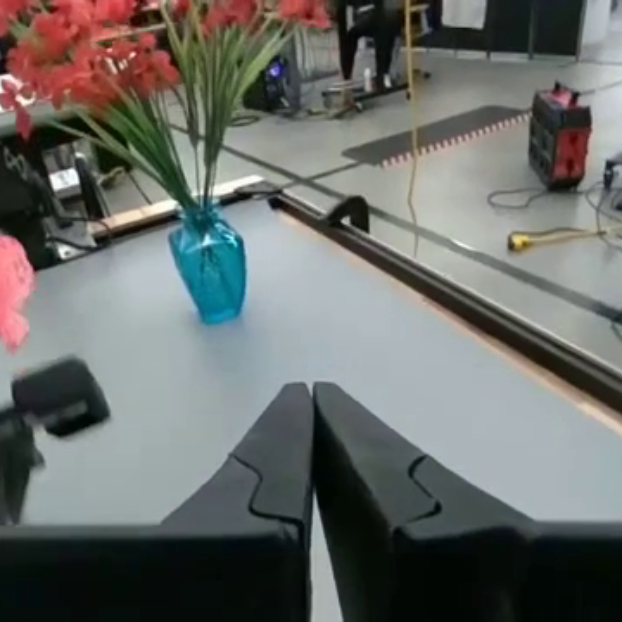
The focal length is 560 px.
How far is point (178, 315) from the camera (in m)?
0.65
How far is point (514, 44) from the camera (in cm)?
589.7
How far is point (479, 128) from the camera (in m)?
4.63
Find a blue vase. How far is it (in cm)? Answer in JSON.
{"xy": [206, 242], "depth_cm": 58.3}
